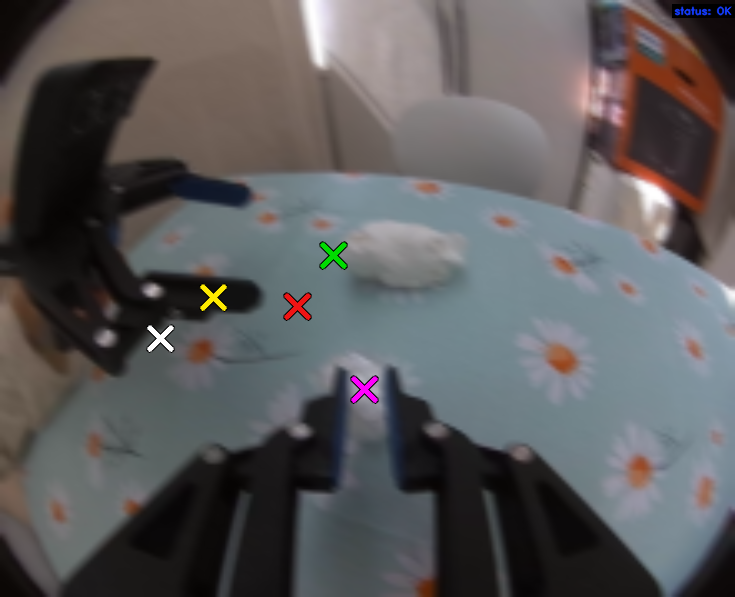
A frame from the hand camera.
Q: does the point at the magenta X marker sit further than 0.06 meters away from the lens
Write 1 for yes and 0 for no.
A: 1
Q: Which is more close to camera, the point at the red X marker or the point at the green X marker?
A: the point at the red X marker
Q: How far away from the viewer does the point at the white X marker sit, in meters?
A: The camera is 0.195 meters from the point at the white X marker.
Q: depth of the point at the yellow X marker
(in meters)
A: About 0.106 meters from the camera.
